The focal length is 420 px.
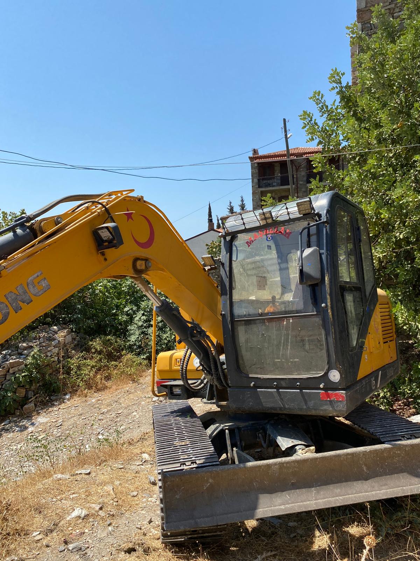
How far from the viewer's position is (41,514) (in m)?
3.93

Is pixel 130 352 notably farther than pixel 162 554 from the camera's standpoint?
Yes

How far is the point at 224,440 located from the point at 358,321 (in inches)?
68.5

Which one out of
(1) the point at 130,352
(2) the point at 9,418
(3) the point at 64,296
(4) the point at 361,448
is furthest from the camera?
(1) the point at 130,352

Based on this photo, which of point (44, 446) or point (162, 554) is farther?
point (44, 446)

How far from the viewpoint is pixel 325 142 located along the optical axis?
8344 mm

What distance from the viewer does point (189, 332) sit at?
3.93 metres

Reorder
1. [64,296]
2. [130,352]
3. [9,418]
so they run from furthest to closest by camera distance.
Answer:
[130,352] → [9,418] → [64,296]

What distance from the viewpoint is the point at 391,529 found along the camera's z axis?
132 inches

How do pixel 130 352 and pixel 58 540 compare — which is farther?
pixel 130 352

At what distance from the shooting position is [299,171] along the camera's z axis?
31.6 metres

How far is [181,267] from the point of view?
383cm

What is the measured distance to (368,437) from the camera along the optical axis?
3879 mm

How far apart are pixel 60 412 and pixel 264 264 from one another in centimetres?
735

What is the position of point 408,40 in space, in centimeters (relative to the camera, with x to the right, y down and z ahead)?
(320, -385, 674)

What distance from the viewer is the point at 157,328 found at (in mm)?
11977

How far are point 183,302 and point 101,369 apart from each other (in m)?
7.76

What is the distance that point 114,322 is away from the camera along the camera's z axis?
12.5m

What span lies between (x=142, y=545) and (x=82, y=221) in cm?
255

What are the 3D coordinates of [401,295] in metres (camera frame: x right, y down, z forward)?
(3.02, 0.24, 6.62)

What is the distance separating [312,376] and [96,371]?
27.6 ft

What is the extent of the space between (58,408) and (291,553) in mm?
7517

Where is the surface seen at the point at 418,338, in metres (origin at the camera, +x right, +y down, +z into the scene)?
(3.07, 0.86, 6.19)
